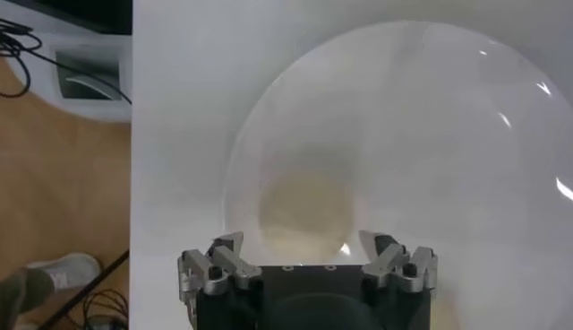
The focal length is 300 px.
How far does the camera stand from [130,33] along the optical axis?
0.74 metres

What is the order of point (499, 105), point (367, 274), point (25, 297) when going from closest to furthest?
point (367, 274) < point (499, 105) < point (25, 297)

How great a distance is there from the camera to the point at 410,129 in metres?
0.26

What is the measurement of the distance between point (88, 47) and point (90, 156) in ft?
1.33

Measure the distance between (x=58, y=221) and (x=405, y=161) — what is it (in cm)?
120.9

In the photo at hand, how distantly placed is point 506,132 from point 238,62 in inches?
9.65

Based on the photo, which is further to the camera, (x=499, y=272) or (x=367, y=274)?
(x=499, y=272)

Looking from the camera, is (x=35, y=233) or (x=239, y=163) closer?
(x=239, y=163)

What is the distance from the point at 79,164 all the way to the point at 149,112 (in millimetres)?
950

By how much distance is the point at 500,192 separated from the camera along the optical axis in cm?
26.4

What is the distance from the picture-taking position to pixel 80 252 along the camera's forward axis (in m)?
1.04

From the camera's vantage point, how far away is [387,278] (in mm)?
150

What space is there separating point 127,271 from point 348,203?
3.426 ft

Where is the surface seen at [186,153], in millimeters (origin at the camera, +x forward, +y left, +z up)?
(273, 95, 16)

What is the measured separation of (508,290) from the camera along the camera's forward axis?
0.884ft

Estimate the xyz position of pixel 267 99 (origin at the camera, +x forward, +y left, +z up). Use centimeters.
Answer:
(25.0, 1.8, 6.0)

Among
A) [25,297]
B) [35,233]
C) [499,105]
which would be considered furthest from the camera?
[35,233]

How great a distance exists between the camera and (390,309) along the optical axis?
13.7 centimetres

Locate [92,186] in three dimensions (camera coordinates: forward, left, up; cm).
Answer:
(101.5, 68.1, -5.4)

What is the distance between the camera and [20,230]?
1.03 metres

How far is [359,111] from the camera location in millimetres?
259

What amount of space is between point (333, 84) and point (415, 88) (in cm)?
7.2

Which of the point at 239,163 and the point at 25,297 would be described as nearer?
the point at 239,163
